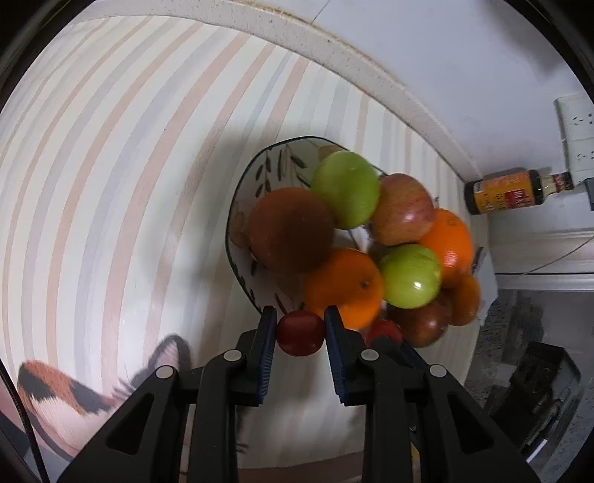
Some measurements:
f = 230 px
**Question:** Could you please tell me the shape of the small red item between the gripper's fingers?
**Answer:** The small red item between the gripper's fingers is round.

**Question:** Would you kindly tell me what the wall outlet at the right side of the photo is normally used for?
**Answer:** It is normally used for supplying electricity to plugged-in devices.

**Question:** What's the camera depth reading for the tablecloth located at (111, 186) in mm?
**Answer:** 124

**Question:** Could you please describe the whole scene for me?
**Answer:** A black two-fingered gripper reaches over a surface covered in pale striped cloth, where a patterned white dish holds green, red and orange fruit. A small red item is between the gripper's fingers. A bottle with an orange and yellow label and a white wall outlet can be seen toward the right.

